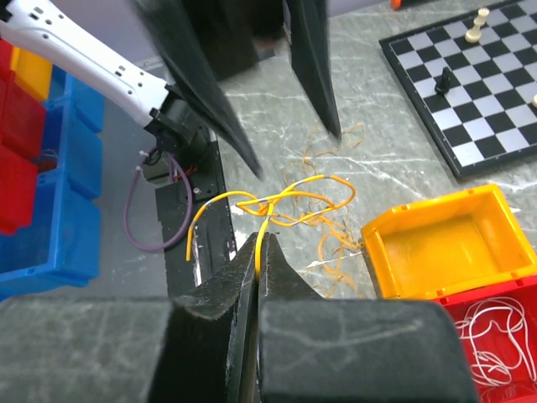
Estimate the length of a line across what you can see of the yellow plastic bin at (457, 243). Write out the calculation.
True size ~ 11.8 cm
Opposite edges: (438, 198), (460, 291)
Size in the image = sqrt((460 - 438)**2 + (291 - 198)**2) = 96 px
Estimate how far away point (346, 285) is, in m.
0.482
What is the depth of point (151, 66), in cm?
73.7
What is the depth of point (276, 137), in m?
0.607
